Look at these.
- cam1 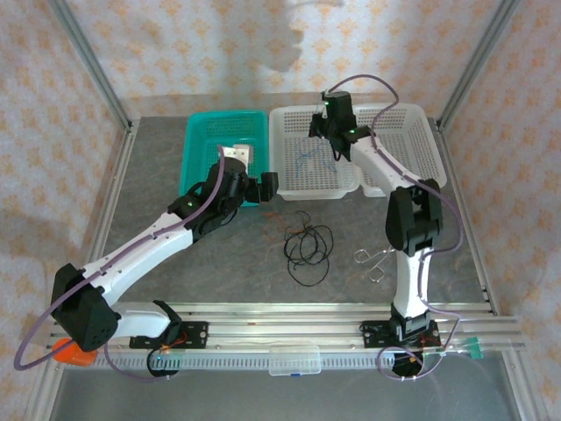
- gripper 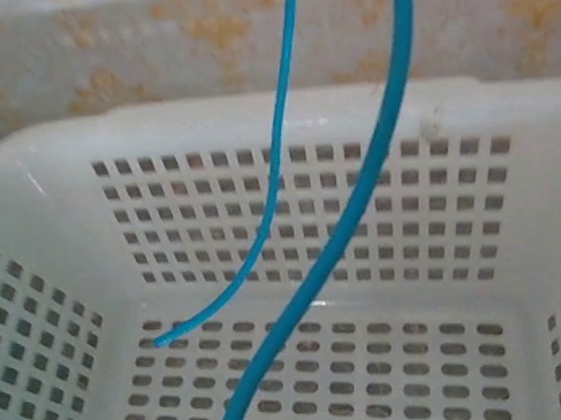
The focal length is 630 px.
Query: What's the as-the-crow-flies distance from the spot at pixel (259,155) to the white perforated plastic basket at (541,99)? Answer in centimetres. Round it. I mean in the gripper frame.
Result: roughly 10cm
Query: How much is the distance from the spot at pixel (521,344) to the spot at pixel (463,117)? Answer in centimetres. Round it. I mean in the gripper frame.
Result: roughly 11cm
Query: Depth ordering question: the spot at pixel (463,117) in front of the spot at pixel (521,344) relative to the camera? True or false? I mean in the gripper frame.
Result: true
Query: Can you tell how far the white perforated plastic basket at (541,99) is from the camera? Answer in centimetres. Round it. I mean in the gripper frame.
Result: roughly 22cm
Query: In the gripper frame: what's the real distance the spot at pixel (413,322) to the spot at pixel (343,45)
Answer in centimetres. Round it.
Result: roughly 13cm
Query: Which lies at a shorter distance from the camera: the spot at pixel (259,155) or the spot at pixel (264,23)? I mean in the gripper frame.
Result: the spot at pixel (259,155)
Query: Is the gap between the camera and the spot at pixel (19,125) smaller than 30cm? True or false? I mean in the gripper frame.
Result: false
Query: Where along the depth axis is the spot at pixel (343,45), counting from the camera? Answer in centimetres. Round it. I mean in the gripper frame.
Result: roughly 31cm
